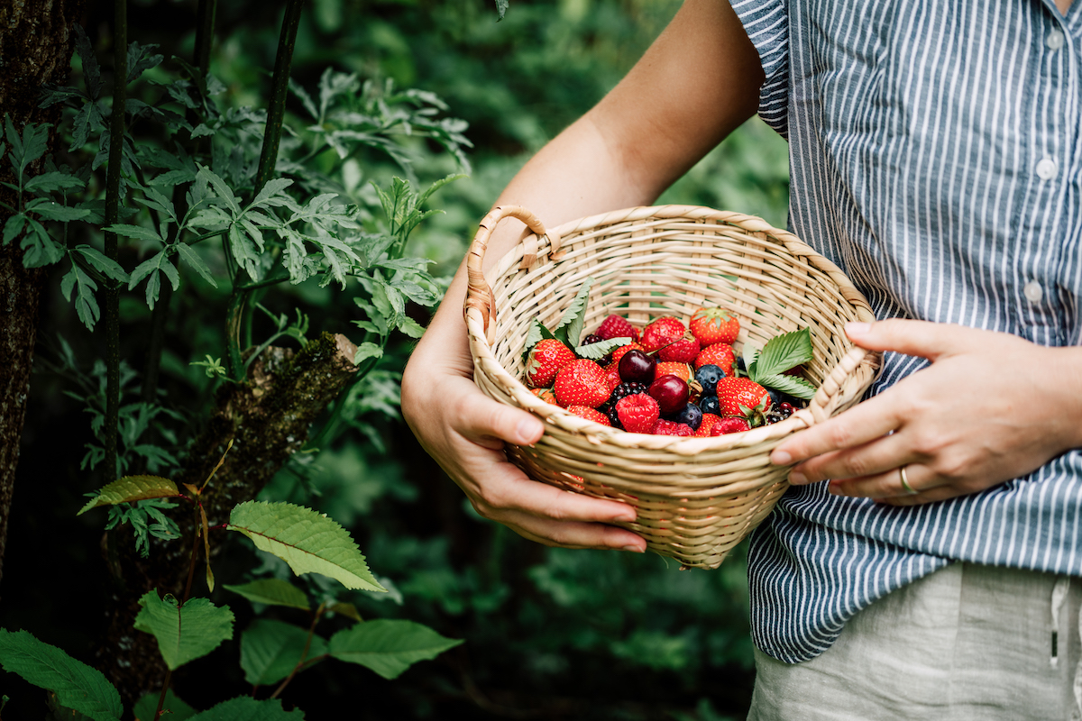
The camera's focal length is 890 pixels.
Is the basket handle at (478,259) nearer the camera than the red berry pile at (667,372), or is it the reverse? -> It's the basket handle.
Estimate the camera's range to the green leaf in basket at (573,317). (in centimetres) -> Looks like 62 centimetres.
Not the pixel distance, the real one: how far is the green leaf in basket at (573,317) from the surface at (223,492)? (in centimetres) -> It comes to 26 centimetres.
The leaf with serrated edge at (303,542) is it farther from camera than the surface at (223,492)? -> no
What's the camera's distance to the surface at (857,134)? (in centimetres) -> 50 centimetres.
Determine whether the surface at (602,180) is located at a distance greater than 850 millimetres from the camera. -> no
